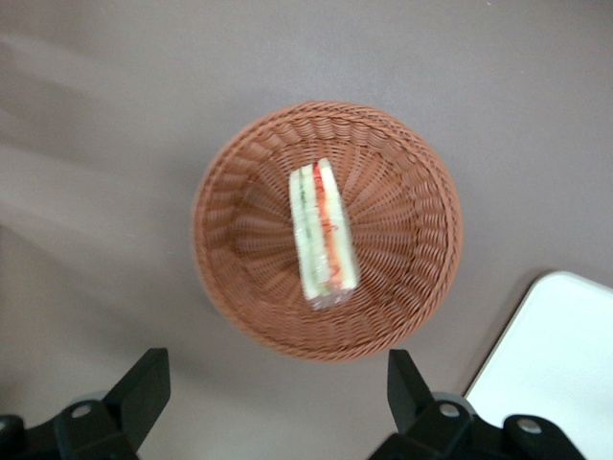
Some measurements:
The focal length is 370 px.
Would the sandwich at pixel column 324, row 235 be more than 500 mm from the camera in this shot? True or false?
False.
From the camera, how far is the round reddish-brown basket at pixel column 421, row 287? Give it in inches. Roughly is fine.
From the lens, the round reddish-brown basket at pixel column 421, row 287 is about 17 in away.
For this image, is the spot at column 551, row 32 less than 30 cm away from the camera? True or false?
False.
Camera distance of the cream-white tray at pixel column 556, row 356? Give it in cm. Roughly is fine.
The depth of the cream-white tray at pixel column 556, row 356 is 48 cm.
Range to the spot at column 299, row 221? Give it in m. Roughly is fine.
Seen from the camera, the spot at column 299, row 221 lies at a depth of 0.37 m.
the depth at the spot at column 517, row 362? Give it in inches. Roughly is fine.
The range from the camera to the spot at column 517, row 362 is 19 in.
